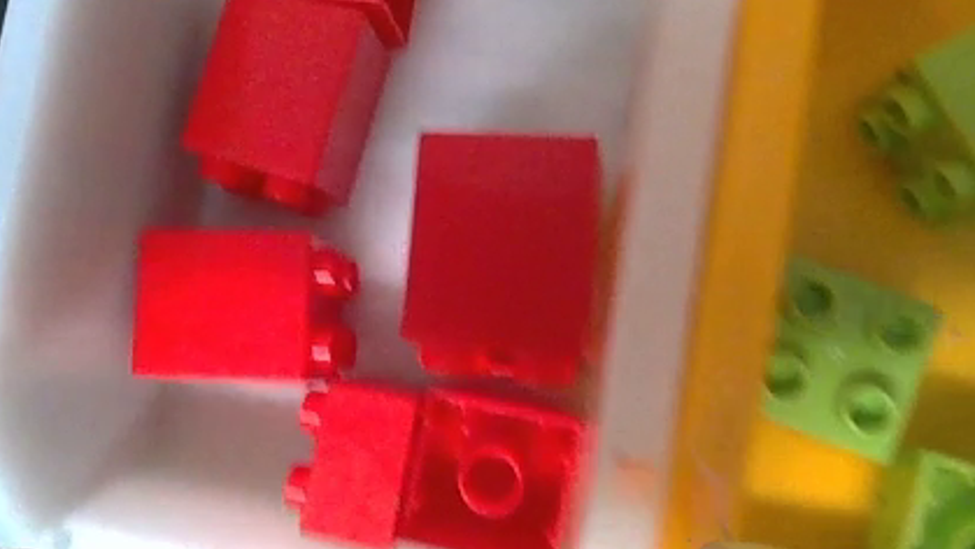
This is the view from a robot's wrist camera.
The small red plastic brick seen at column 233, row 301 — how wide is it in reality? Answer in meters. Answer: 0.030
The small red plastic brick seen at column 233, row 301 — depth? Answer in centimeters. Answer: 18.9
